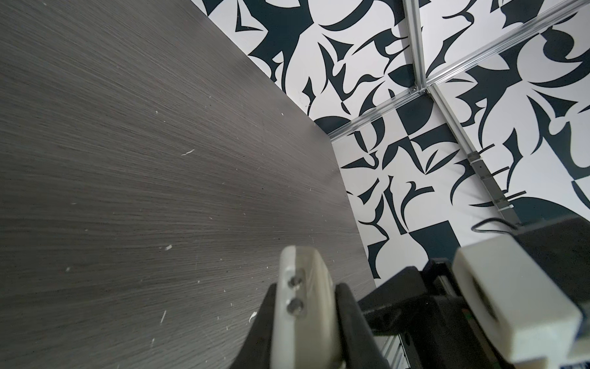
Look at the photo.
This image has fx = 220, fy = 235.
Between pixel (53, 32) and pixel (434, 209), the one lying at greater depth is pixel (434, 209).
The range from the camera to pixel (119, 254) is 0.20 m.
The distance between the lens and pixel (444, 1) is 0.56 m.
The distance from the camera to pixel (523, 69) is 0.68 m.
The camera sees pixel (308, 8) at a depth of 0.52 m.
